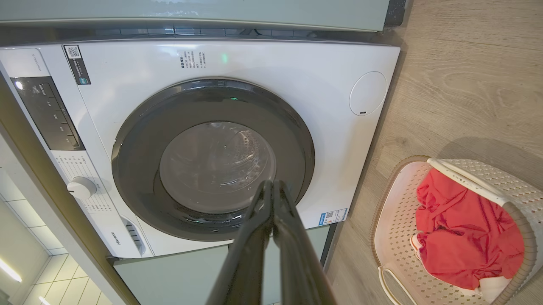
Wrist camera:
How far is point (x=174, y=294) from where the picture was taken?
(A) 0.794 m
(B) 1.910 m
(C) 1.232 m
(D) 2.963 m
A
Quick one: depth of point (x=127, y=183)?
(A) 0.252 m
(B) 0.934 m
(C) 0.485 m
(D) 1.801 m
C
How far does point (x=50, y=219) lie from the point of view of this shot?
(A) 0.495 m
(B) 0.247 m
A
